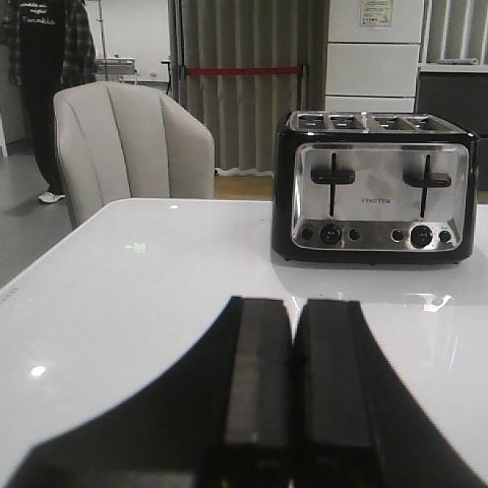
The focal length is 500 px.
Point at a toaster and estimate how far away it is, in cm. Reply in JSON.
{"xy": [374, 187], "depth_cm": 62.3}
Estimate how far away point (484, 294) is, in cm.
58.8
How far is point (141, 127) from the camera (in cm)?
161.3
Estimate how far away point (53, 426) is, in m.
0.374
